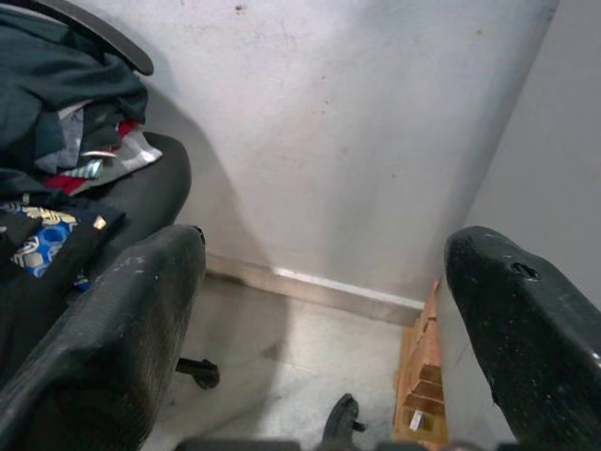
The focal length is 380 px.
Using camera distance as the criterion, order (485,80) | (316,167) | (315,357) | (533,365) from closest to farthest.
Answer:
(533,365) < (485,80) < (316,167) < (315,357)

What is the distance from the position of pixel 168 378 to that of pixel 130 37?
70.7 cm

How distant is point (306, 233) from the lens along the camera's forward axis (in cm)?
83.2

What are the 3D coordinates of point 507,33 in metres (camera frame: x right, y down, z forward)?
(0.272, -0.256, 0.497)

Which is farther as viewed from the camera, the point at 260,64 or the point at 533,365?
the point at 260,64

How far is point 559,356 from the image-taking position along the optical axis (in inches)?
2.41

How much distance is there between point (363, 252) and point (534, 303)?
76.3 centimetres

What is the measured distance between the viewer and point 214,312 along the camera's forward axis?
0.943 meters

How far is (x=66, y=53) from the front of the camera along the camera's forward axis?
514mm

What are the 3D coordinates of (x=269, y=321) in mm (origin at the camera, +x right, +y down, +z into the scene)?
(-75, 228, 933)

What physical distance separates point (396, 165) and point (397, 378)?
476 mm

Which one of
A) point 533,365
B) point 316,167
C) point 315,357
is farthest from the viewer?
point 315,357

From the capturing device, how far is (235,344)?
89.1 centimetres

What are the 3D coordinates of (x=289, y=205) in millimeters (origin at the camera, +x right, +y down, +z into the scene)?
(-23, -46, 794)

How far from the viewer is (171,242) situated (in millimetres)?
83

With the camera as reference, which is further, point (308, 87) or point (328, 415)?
point (328, 415)

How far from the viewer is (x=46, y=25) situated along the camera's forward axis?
537mm

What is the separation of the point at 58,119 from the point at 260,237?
47.6cm

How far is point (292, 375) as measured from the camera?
2.785ft

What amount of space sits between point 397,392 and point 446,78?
629mm

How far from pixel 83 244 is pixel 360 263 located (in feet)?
1.840

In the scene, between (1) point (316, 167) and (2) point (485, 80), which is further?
(1) point (316, 167)

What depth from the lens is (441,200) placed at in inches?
26.99
